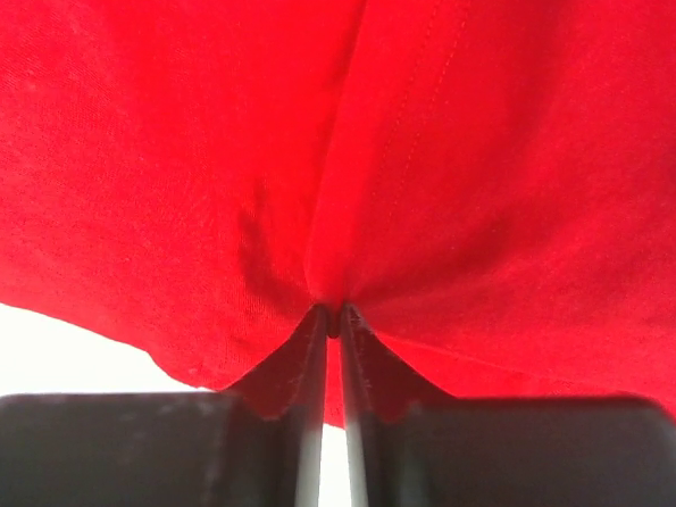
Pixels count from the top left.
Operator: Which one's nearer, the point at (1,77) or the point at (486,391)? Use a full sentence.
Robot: The point at (1,77) and the point at (486,391) differ in depth, and the closer of them is the point at (1,77).
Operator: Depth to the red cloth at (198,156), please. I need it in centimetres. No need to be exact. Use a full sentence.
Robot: The red cloth at (198,156) has a depth from the camera of 13 centimeters.
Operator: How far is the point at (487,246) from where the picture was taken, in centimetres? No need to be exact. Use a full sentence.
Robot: The depth of the point at (487,246) is 13 centimeters.
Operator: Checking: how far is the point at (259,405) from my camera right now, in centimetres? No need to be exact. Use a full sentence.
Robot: In camera coordinates, the point at (259,405) has a depth of 7 centimeters.
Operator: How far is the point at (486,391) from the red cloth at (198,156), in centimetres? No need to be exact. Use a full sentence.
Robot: The straight-line distance between the point at (486,391) and the red cloth at (198,156) is 14 centimeters.
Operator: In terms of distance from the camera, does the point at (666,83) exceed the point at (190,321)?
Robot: nope
